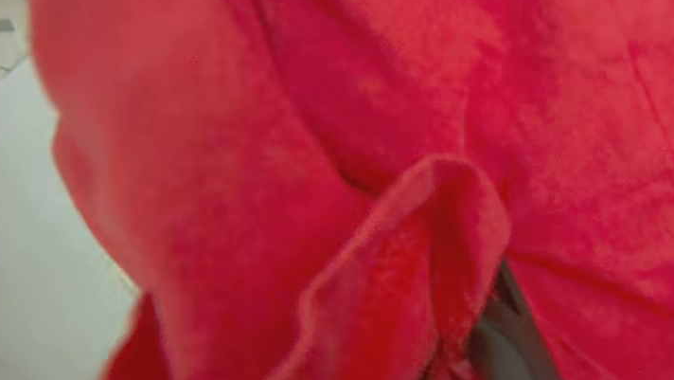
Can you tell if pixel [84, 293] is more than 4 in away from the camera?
yes
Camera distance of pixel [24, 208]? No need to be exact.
around 7 in
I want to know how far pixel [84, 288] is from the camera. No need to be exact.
around 7 in
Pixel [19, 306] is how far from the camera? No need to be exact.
around 7 in
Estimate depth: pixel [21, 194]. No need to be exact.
around 7 in
